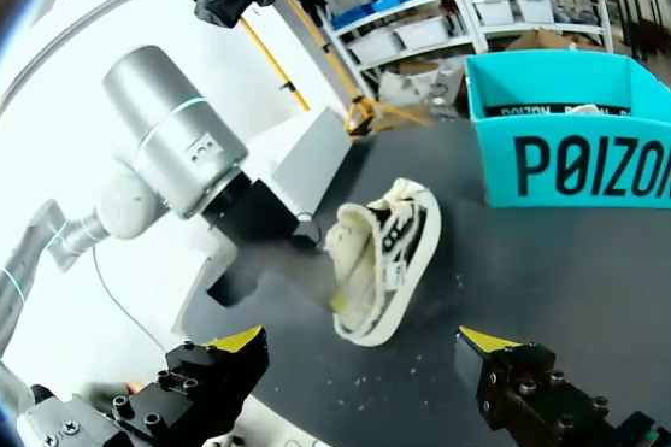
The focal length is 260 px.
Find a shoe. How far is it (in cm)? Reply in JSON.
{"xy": [381, 243], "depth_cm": 29.1}
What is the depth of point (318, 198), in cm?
58.5
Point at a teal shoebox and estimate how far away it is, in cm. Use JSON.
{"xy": [525, 109], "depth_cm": 40.9}
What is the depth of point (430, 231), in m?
0.360
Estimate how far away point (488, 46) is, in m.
1.372
